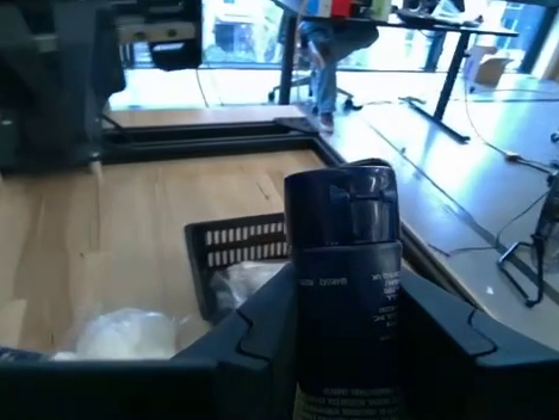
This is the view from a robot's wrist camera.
Going by depth from the camera, is the point at [260, 191] the nearer one relative to the dark tube at [341, 280]? Answer yes or no.
no
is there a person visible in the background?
Yes, someone's legs are visible by the desk at the back.
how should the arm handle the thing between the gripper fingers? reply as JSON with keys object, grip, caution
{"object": "dark blue cylindrical container with a cap", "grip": "hold it by the body from both sides with moderate, even force", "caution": "don't pull on the cap, it may come off, and don't squeeze hard enough to dent the body"}
what's the real distance the point at [260, 191] to the black bin at [240, 263]
157 mm
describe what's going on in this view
A gripper is holding a dark blue capped container with small printed text over a wooden work surface. A black slotted basket with clear plastic in it sits behind, and there's a pale plastic-looking bundle to the left. In the background there's a bright room with large windows, desks and someone's legs.
